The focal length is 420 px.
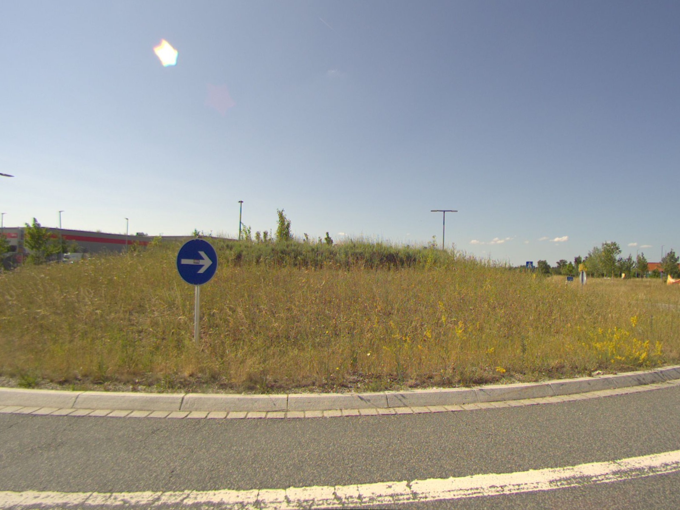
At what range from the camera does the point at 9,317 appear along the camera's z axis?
6.76 metres

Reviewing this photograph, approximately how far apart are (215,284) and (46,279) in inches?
192

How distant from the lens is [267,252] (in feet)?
38.1

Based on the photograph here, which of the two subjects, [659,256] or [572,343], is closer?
[572,343]

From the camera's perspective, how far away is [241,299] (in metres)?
7.56

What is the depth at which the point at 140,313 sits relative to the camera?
24.7ft

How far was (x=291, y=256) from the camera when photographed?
38.1 ft

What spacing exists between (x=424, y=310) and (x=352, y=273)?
314 cm

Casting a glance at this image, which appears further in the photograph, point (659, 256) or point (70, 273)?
point (659, 256)

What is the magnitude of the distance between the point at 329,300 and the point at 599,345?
432 centimetres

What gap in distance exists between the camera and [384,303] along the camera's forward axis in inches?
318

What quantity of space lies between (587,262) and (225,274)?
265 ft

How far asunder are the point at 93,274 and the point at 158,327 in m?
4.33

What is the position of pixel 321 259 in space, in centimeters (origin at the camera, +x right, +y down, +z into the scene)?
(-49, 10, 1114)

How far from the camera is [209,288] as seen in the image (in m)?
8.65

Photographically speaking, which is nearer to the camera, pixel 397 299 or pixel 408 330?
pixel 408 330

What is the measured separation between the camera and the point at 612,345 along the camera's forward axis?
634cm

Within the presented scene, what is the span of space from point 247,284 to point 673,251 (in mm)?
67142

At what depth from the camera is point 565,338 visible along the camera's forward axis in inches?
252

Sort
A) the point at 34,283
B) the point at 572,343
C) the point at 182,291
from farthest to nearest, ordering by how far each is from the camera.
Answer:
1. the point at 34,283
2. the point at 182,291
3. the point at 572,343

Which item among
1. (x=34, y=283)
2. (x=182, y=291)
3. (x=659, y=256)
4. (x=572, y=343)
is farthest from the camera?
(x=659, y=256)

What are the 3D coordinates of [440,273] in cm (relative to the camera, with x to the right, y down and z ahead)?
(269, 49, 1111)

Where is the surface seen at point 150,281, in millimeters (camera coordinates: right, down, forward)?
(-4210, 569, 9511)
